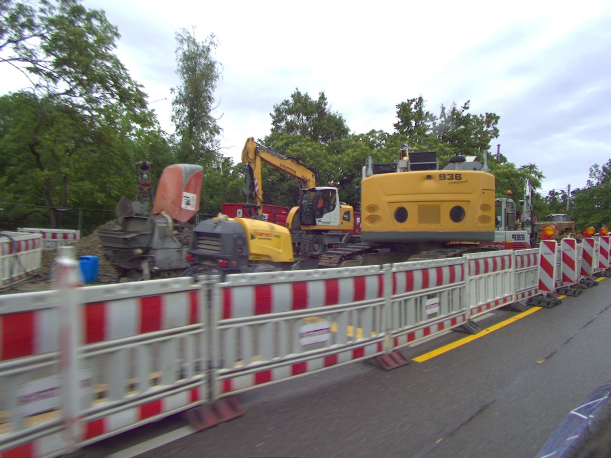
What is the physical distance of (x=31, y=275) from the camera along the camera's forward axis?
8.66 m

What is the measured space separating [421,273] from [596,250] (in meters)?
8.69

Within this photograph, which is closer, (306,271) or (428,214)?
(428,214)

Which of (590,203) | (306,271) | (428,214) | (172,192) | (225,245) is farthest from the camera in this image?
(590,203)

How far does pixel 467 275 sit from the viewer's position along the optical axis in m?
5.91

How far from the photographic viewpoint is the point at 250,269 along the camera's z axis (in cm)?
762

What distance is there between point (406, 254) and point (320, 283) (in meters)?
2.36

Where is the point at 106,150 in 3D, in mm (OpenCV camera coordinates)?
(-9258, -3534, 17015)

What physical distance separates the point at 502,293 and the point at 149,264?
718 cm

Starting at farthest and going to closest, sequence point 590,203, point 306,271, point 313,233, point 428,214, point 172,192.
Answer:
1. point 590,203
2. point 313,233
3. point 306,271
4. point 172,192
5. point 428,214

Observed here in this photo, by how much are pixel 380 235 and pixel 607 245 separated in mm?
9023

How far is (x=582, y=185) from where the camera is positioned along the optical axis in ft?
194

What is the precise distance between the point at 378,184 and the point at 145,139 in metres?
17.4

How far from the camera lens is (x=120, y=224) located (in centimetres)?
875

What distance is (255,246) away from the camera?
7.68 metres

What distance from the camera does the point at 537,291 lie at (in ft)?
27.4

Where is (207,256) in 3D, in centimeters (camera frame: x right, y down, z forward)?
(-198, 53, 756)

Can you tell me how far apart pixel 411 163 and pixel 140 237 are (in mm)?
6557

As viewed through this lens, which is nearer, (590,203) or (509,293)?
(509,293)

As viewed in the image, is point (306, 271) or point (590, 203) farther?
point (590, 203)

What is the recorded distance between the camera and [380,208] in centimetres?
904

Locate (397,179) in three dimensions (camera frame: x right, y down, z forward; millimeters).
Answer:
(2070, -1073, 8752)

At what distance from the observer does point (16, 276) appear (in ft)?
25.7
